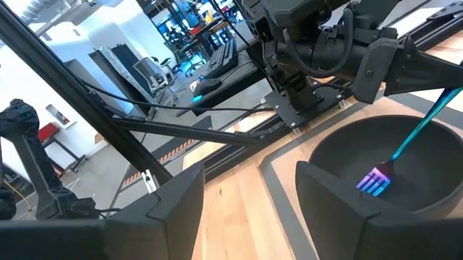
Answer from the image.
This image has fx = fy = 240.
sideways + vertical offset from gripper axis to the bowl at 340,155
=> Right 14.1 cm, down 8.8 cm.
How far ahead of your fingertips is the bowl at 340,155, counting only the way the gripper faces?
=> 19.3 cm.
